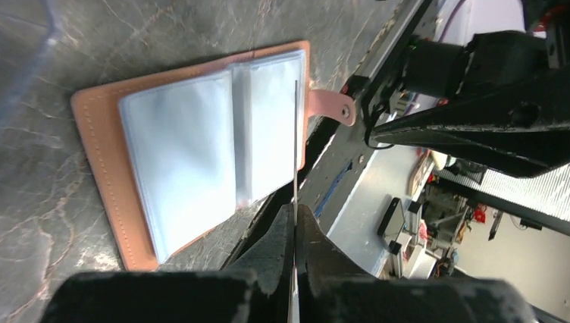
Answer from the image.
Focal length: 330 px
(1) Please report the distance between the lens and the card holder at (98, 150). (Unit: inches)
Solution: Estimated at 5.6 inches.
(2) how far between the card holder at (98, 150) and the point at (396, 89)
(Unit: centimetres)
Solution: About 33.0 centimetres apart.
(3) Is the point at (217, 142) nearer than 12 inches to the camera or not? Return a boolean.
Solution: true
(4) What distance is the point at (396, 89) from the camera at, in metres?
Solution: Its depth is about 0.383 metres.
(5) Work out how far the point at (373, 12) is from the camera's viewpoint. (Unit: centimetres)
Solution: About 30.5 centimetres from the camera.
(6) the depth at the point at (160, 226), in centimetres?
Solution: The point at (160, 226) sits about 17.4 centimetres away.
